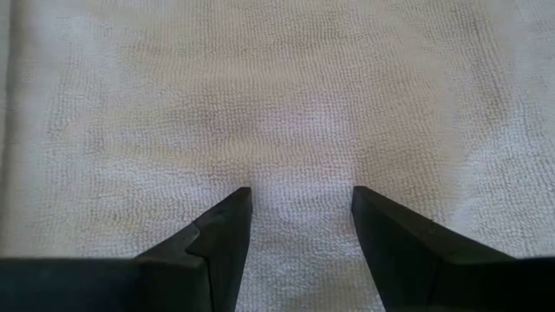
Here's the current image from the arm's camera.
Q1. Need to align with the cloth at x=186, y=100: what's my horizontal and vertical correction, in mm? Roughly is fine. Answer in a sentence.
A1. Depth aside, aligning with the cloth at x=186, y=100 needs a move of 49 mm left and 36 mm up.

Q2. Along the approach axis only, how far from the fingertips to the cloth at x=186, y=100, in mm? Roughly is fine. Answer in a sentence.
A2. Ignoring sideways offset, the cloth at x=186, y=100 is ahead of the fingertips along the tool axis by 24 mm.

